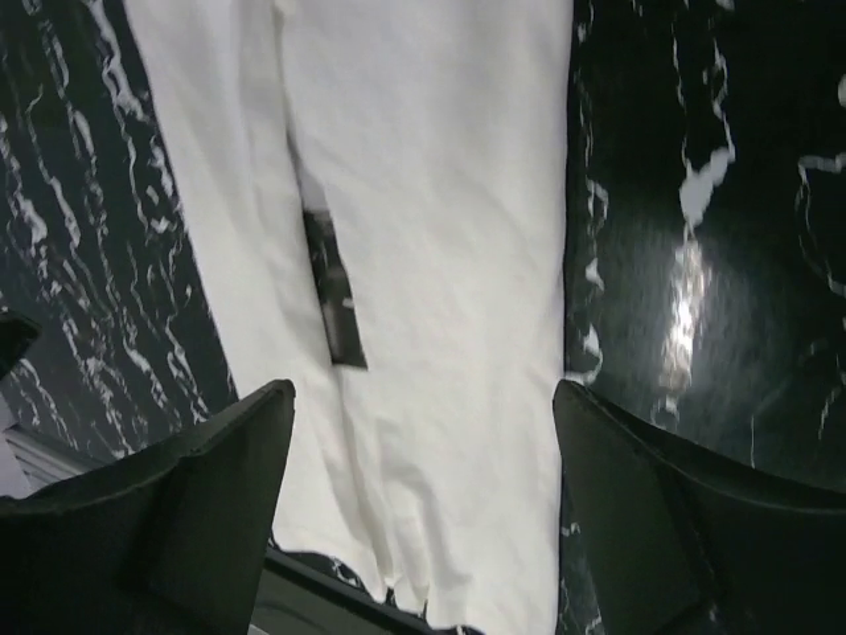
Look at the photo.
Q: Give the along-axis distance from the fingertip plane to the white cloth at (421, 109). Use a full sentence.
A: The approach-axis offset between the TCP and the white cloth at (421, 109) is 0.133 metres.
